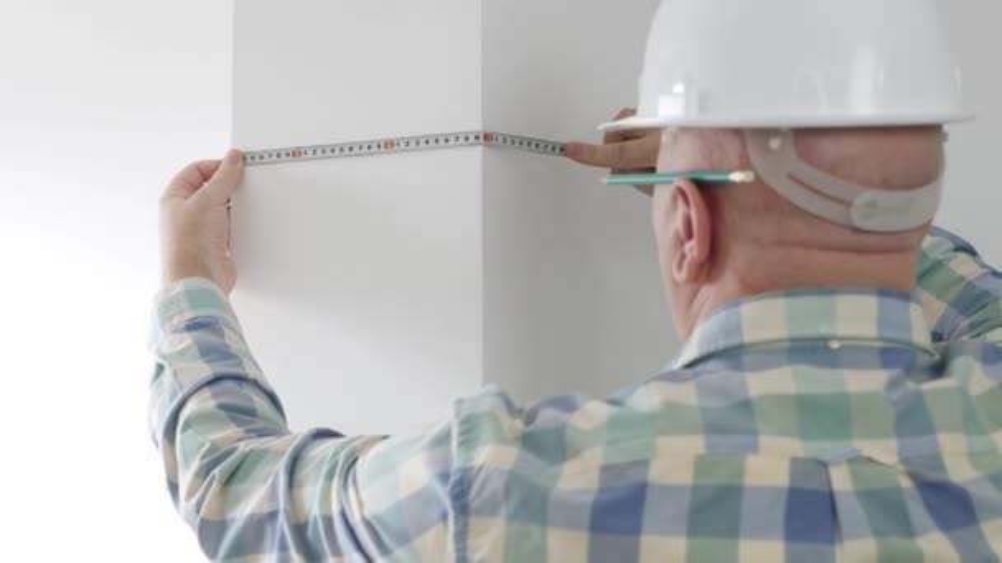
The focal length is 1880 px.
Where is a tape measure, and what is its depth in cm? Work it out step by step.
Pixel: (406, 145)
Edges: (244, 155), (564, 145)
Span in pixels = sqrt((564 - 244)^2 + (155 - 145)^2) = 320 px
True span: about 27.5 cm
Distance from the camera = focal length * true span / span in pixels = 1880 * 27.5 / 320 = 161.6 cm
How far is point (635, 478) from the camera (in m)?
1.21
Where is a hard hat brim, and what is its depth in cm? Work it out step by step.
Pixel: (783, 120)
Edges: (599, 127), (971, 117)
Span in pixels = sqrt((971 - 599)^2 + (127 - 117)^2) = 372 px
True span: about 25.5 cm
Distance from the camera = focal length * true span / span in pixels = 1880 * 25.5 / 372 = 128.9 cm
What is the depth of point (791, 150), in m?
1.26
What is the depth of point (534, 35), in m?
1.63
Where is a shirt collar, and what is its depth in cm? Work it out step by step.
Pixel: (811, 323)
Edges: (692, 333), (920, 313)
Span in pixels = sqrt((920 - 692)^2 + (333 - 313)^2) = 229 px
True span: about 15.2 cm
Distance from the camera = focal length * true span / span in pixels = 1880 * 15.2 / 229 = 124.8 cm
